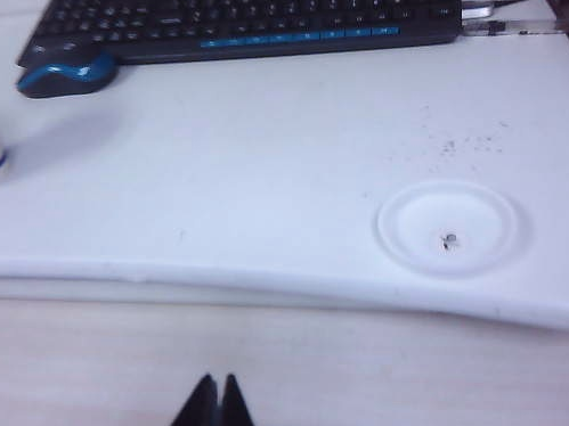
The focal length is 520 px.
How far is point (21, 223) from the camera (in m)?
0.350
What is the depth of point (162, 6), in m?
0.535
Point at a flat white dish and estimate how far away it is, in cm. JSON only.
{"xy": [447, 227], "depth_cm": 27.6}
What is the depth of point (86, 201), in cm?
35.7
